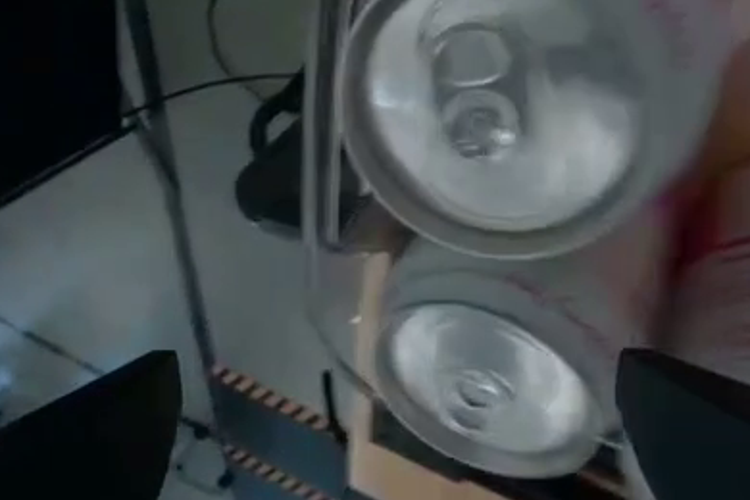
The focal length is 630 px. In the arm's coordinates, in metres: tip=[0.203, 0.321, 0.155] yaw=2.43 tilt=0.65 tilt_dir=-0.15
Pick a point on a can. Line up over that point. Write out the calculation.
Can: at (504, 331)
Where the gripper would land: (461, 289)
Error right in the image ≈ 0.011 m
Error up in the image ≈ -0.005 m
Image right, in the arm's axes = (cos(yaw), sin(yaw)) = (cos(2.43), sin(2.43)) = (-0.757, 0.653)
Image up, in the arm's axes = (-sin(yaw), cos(yaw)) = (-0.653, -0.757)
Move = error right × image right + error up × image up = 0.011 × (-0.757, 0.653) + (-0.005) × (-0.653, -0.757) = (-0.005, 0.011) m
New position = tip + move = (0.203, 0.321) + (-0.005, 0.011) = (0.198, 0.332) m
Distance to move = √((-0.005)² + 0.011²) = 0.012 m
Already lined up (within 0.02 m)? 0.012 < 0.02, so yes
